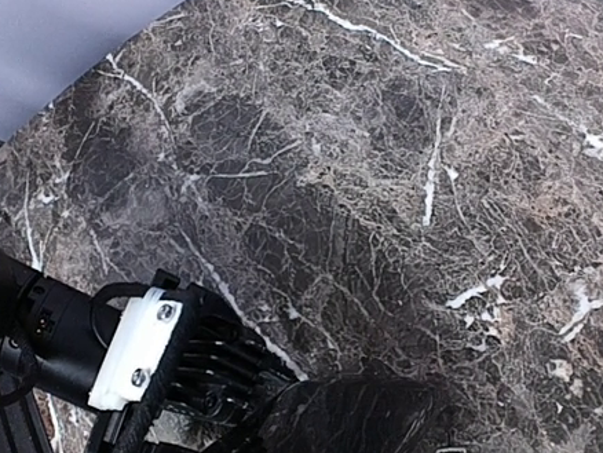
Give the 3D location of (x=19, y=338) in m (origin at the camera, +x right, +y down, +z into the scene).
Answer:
(-0.129, 0.049, 0.185)

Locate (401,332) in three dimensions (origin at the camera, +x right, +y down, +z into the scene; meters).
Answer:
(0.059, 0.063, 0.271)

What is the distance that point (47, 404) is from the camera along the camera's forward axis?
12.44 inches

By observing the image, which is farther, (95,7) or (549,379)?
(95,7)

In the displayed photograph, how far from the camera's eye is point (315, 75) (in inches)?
14.55

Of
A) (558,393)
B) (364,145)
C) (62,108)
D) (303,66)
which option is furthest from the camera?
(62,108)

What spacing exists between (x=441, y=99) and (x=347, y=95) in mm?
71

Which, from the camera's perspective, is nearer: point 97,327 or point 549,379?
point 97,327

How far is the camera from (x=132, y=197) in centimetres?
37.1

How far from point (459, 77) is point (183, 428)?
31.7 centimetres

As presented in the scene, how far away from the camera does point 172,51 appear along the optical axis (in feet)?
1.425

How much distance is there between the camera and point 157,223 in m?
0.352

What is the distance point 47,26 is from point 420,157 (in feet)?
1.408

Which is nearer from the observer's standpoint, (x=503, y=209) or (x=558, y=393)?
(x=558, y=393)

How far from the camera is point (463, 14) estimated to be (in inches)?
14.08

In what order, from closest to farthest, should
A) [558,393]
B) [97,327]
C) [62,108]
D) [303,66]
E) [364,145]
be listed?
[97,327] < [558,393] < [364,145] < [303,66] < [62,108]

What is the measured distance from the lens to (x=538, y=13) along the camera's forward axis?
33.9 centimetres

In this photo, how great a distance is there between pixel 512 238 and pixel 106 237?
30.3 cm

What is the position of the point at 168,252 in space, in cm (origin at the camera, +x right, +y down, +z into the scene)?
(-9.8, 1.9, 33.9)

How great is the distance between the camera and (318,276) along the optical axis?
11.79 inches

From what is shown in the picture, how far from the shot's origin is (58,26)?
45.4cm

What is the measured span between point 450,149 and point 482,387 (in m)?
0.159

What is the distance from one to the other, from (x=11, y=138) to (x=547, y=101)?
1.750ft
